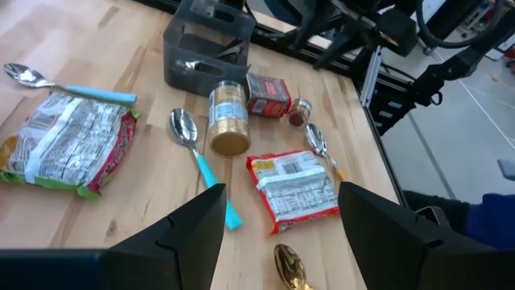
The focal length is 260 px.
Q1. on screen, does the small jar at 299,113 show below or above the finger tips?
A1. above

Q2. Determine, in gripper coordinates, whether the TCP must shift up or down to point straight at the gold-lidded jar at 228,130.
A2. down

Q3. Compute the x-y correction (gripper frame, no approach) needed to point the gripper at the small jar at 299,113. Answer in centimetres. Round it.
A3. 6 centimetres to the right, 5 centimetres down

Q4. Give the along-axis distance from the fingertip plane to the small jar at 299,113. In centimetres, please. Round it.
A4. 37 centimetres

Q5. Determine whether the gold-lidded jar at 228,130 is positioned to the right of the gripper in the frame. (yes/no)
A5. no

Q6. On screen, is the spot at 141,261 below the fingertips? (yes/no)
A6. yes

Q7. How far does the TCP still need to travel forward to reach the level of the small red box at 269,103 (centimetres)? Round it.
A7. 36 centimetres

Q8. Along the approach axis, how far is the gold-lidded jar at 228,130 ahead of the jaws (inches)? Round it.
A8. 9 inches

